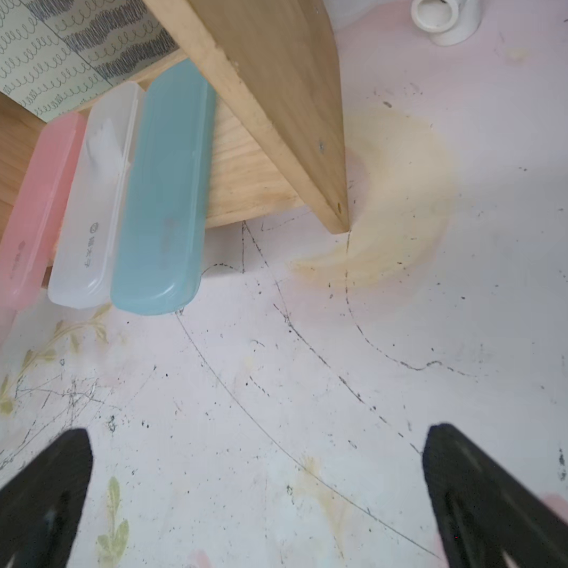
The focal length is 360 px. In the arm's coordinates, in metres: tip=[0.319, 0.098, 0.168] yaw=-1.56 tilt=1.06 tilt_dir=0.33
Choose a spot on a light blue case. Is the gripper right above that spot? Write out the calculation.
Light blue case: pixel (157, 276)
Spot straight below the gripper: (382, 451)
Gap right in the picture ≈ -0.118 m
Gap up in the picture ≈ 0.099 m
Picture right, in the arm's axes = (cos(yaw), sin(yaw)) = (cos(-1.56), sin(-1.56)) = (0.011, -1.000)
Picture up, in the arm's axes = (-sin(yaw), cos(yaw)) = (1.000, 0.011)
Move = gap right * picture right + gap up * picture up = -0.118 * (0.011, -1.000) + 0.099 * (1.000, 0.011) = (0.098, 0.119) m
Target = tip + move = (0.319, 0.098) + (0.098, 0.119) = (0.417, 0.217) m
Length of the move = sqrt(0.098^2 + 0.119^2) = 0.154 m
Lined up (within 0.02 m)? 0.154 >= 0.02, so no
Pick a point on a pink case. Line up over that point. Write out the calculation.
Pink case: pixel (22, 253)
Spot straight below the gripper: (382, 451)
Gap right in the picture ≈ -0.314 m
Gap up in the picture ≈ 0.163 m
Picture right, in the arm's axes = (cos(yaw), sin(yaw)) = (cos(-1.56), sin(-1.56)) = (0.011, -1.000)
Picture up, in the arm's axes = (-sin(yaw), cos(yaw)) = (1.000, 0.011)
Move = gap right * picture right + gap up * picture up = -0.314 * (0.011, -1.000) + 0.163 * (1.000, 0.011) = (0.160, 0.316) m
Target = tip + move = (0.319, 0.098) + (0.160, 0.316) = (0.479, 0.414) m
Length of the move = sqrt(0.160^2 + 0.316^2) = 0.354 m
Lined up before the move (within 0.02 m)? 0.354 >= 0.02, so no
